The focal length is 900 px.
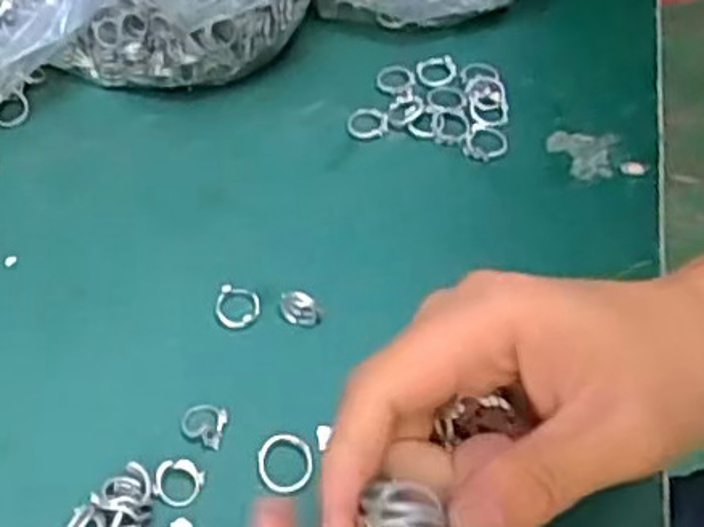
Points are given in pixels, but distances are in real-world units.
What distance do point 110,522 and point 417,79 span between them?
281 mm

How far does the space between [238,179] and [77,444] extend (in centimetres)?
15.6

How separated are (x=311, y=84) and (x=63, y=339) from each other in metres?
0.196

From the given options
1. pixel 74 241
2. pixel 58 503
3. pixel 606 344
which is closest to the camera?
pixel 606 344

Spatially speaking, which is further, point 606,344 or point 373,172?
point 373,172

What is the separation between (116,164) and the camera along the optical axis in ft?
1.526

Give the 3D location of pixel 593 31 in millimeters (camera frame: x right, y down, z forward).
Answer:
(135, -133, 528)

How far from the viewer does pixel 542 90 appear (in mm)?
492

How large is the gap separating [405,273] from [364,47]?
156 mm

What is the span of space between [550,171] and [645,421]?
0.255 metres

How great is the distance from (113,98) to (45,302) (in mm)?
135

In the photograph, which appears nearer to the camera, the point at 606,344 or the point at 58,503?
the point at 606,344

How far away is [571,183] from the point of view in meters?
0.460

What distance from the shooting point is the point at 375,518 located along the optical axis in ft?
0.681

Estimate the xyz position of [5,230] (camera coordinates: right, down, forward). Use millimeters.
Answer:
(-174, -16, 433)

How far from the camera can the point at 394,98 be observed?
0.490m

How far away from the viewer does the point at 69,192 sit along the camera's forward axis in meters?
0.454

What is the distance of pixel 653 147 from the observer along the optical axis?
471mm

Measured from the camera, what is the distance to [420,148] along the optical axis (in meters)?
0.469

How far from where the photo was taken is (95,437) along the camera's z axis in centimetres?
37.5

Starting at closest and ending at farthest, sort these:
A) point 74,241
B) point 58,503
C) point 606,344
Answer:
point 606,344 → point 58,503 → point 74,241

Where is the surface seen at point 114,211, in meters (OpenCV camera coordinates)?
(-0.122, -0.027, 0.448)

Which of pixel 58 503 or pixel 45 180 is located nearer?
pixel 58 503
